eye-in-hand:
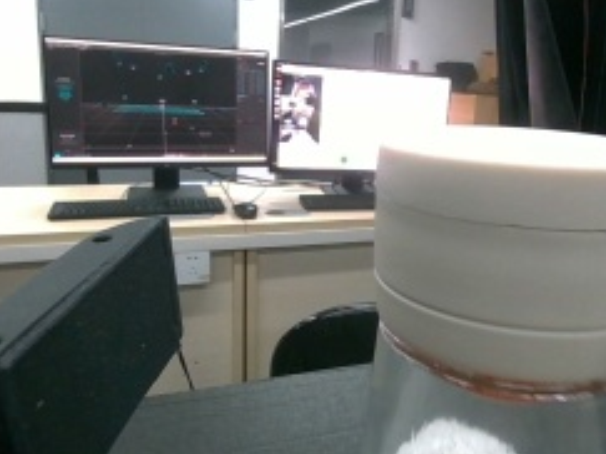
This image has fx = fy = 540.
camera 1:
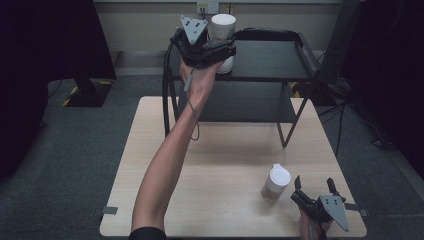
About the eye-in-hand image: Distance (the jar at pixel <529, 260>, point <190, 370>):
1.40 m.
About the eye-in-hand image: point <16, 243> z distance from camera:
1.25 m.
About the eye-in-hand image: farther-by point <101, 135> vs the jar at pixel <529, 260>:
1.49 m.
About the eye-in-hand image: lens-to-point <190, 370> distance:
1.40 m.
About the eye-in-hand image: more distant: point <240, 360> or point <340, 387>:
Point <240, 360>.
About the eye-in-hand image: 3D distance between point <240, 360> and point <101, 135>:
0.72 m.
